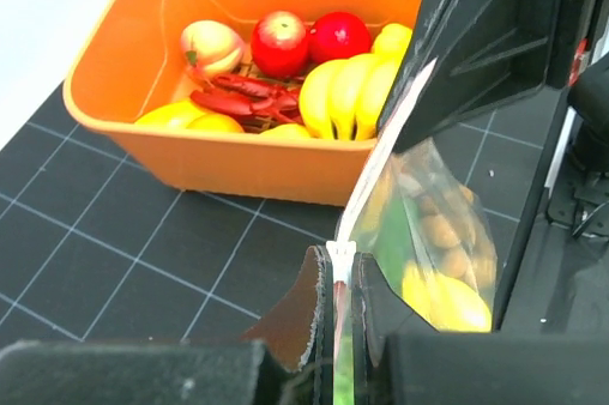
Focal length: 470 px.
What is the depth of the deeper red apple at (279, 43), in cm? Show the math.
Real size: about 7.9 cm
Edges: (279, 11), (279, 77)
Size in pixels = 77 - 11 = 66 px
Distance = focal length * real size / size in pixels = 470 * 7.9 / 66 = 56.3 cm
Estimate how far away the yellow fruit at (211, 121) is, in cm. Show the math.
Real size: about 5.0 cm
Edges: (194, 120), (240, 124)
Size in pixels = sqrt((240 - 194)^2 + (124 - 120)^2) = 46 px
Distance = focal length * real size / size in pixels = 470 * 5.0 / 46 = 51.1 cm
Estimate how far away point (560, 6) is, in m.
0.19
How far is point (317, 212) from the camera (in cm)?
55.8
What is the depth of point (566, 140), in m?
0.56
